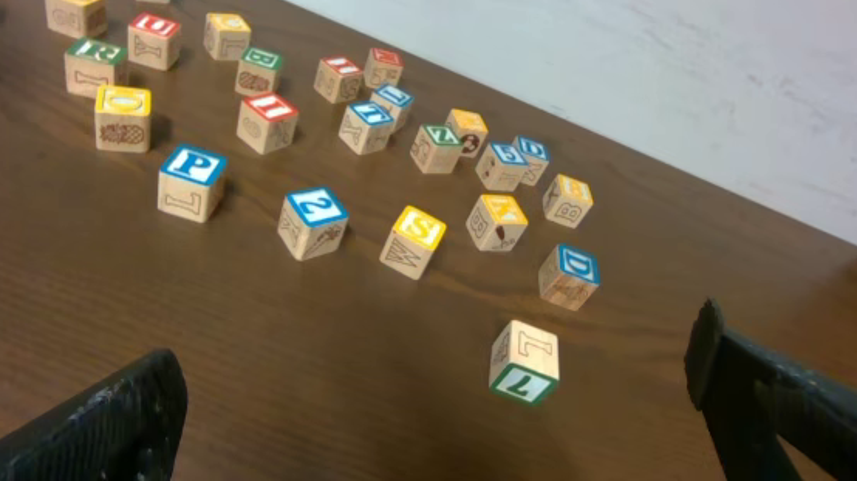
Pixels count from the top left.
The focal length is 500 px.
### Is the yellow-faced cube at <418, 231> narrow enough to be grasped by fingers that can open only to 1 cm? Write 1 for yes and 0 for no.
0

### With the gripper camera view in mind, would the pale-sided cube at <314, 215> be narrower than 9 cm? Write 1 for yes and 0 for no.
1

